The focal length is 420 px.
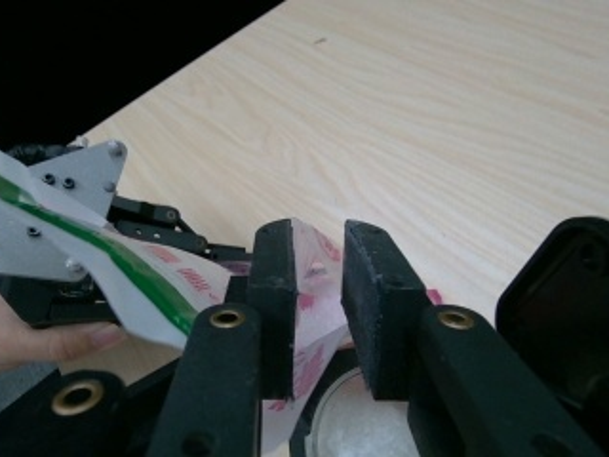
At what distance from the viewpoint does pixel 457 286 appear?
268 mm

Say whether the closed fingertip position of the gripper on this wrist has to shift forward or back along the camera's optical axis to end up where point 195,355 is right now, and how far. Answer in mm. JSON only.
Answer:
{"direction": "back", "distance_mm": 51}

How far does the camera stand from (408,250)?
289 mm

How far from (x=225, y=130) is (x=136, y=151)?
0.10 metres

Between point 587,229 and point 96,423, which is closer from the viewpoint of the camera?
point 96,423

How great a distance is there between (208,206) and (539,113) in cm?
27.8

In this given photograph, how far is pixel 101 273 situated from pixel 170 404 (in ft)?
0.29

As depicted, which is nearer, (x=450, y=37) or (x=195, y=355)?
(x=195, y=355)

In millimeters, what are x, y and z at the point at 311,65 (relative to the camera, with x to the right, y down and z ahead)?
(6, -171, 434)

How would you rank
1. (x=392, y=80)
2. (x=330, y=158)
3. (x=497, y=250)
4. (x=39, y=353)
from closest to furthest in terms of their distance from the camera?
(x=39, y=353) → (x=497, y=250) → (x=330, y=158) → (x=392, y=80)

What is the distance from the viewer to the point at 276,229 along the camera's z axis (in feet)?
0.35

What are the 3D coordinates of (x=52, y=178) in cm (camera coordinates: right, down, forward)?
(-9.5, -1.9, 15.0)

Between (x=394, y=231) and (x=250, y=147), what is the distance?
0.16m

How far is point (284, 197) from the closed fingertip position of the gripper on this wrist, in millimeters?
229

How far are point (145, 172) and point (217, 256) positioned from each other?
195 millimetres

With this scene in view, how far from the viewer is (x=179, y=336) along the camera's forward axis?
0.13m

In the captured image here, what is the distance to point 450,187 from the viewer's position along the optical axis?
0.31 m

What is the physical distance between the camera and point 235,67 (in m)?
0.46

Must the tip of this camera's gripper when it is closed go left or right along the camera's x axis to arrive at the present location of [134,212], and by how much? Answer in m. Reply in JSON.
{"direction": "left", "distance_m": 0.094}

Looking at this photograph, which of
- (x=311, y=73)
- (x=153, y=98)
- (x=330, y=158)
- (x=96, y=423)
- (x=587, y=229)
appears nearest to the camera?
(x=96, y=423)

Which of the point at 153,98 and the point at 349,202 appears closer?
the point at 349,202

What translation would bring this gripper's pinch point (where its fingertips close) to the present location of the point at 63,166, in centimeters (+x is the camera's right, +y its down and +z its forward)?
(-9.5, -3.0, 4.0)

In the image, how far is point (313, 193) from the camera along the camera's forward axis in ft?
1.10

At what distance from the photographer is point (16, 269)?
0.14 metres

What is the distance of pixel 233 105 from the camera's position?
42.3cm

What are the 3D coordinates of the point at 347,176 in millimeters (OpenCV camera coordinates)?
(34, -42, 338)

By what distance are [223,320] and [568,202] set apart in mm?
288
